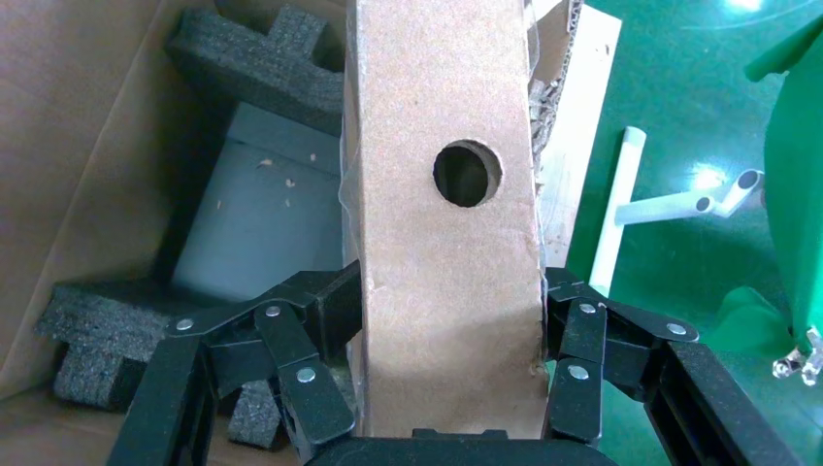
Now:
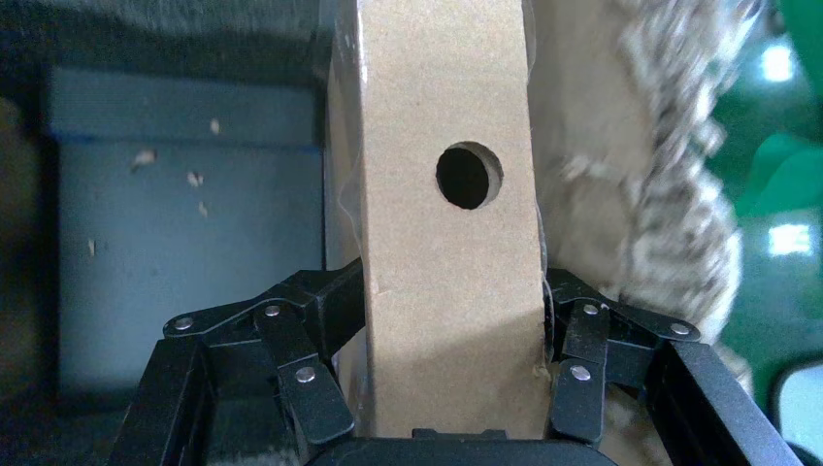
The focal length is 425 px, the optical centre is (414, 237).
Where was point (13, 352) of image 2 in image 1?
[157, 249]
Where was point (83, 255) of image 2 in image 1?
[212, 207]
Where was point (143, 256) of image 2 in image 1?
[244, 219]
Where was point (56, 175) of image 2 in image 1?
[216, 157]
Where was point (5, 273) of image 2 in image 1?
[172, 203]
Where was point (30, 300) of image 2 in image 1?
[176, 223]
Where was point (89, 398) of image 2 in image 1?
[183, 292]
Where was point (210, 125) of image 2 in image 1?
[310, 156]
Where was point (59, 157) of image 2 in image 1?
[222, 148]
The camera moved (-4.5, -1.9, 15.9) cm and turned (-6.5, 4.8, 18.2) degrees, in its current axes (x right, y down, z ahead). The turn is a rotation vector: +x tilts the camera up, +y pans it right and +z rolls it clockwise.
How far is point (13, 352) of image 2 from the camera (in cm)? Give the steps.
Match in image 1: (157, 249)
Lens distortion: small
Without the rotation = (157, 249) rotated by (6.5, -4.8, -18.2) degrees = (119, 290)
Disparity in x = 119 - 13 = 106 px
Pixels from centre = 119 - 414 = -295 px
Depth = (focal length * move right - pixels from centre * move ahead) / disparity = (425 * (-4.5) - (-295) * 15.9) / 106 = (-1912.5 - (-4690.5)) / 106 = 2778 / 106 = 26.2 cm
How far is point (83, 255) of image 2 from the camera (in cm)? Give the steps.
Match in image 1: (212, 207)
Lens distortion: small
Without the rotation = (212, 207) rotated by (6.5, -4.8, -18.2) degrees = (159, 231)
Disparity in x = 159 - 83 = 76 px
Pixels from centre = 159 - 414 = -255 px
Depth = (focal length * move right - pixels from centre * move ahead) / disparity = (425 * (-4.5) - (-255) * 15.9) / 76 = (-1912.5 - (-4054.5)) / 76 = 2142 / 76 = 28.2 cm
